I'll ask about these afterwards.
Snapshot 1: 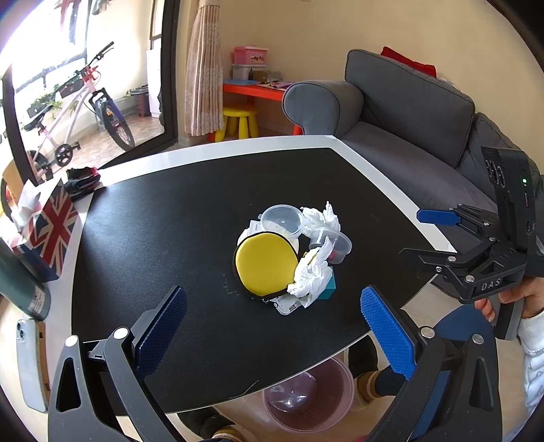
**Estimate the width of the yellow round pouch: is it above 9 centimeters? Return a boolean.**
False

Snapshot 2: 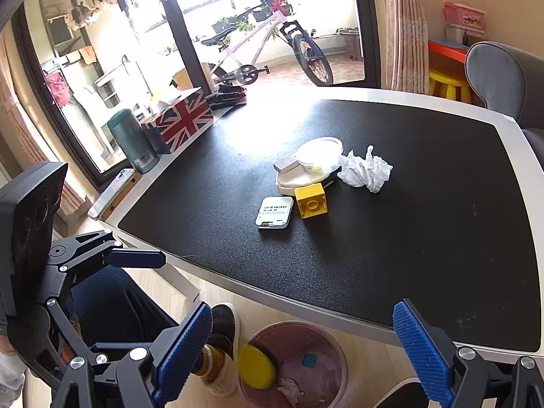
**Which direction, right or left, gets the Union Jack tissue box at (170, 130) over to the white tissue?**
Right

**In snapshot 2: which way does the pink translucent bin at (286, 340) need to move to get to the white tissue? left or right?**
Right

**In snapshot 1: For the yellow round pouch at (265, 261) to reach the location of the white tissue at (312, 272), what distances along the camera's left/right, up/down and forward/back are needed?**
Right by 5.0 centimeters, down by 1.0 centimeters and back by 1.5 centimeters

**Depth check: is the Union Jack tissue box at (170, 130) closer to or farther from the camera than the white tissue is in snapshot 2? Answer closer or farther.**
Farther

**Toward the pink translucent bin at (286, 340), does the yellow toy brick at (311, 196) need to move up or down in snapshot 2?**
Down

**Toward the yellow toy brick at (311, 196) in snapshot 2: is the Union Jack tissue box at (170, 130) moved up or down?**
Down

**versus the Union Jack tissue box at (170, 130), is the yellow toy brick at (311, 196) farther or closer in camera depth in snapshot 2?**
Closer

